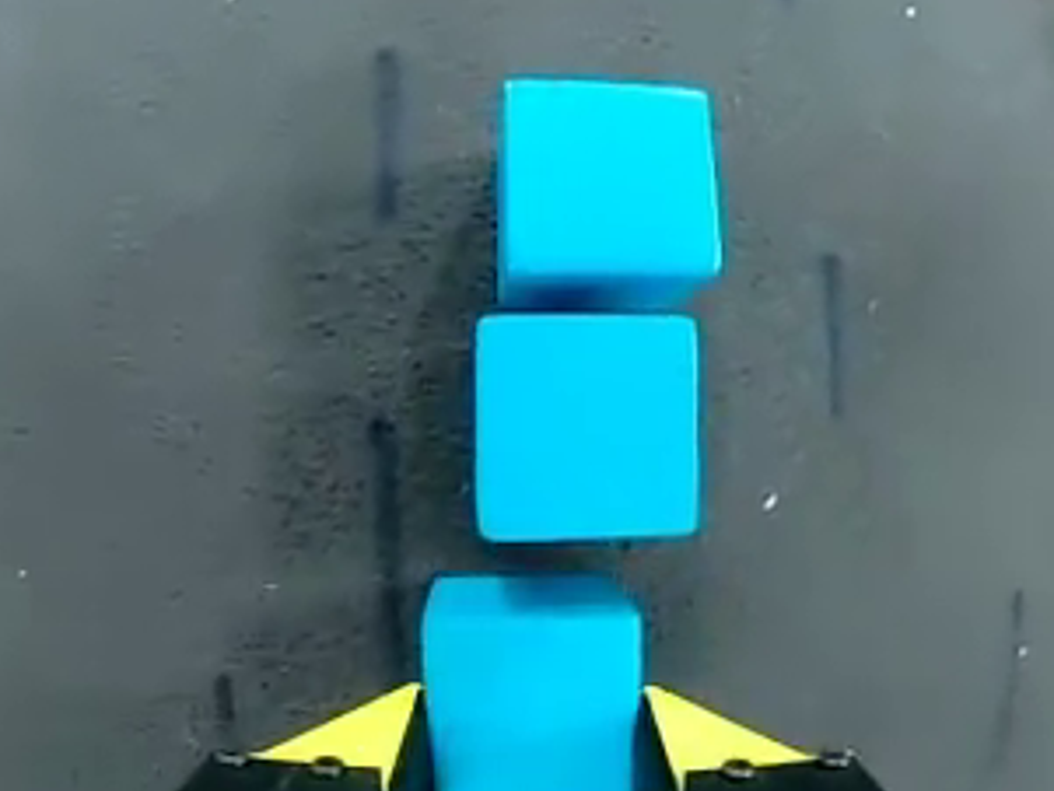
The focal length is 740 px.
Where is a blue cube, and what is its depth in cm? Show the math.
Location: (611, 218)
Edge pixels: (498, 196), (716, 196)
Apparent size = 716 - 498 = 218 px
Actual size ≈ 3.1 cm
Distance from the camera = focal length · actual size / apparent size = 740 · 3.1 / 218 = 10.5 cm
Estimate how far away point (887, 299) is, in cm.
13.3
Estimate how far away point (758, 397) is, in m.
0.130
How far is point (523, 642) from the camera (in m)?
0.098
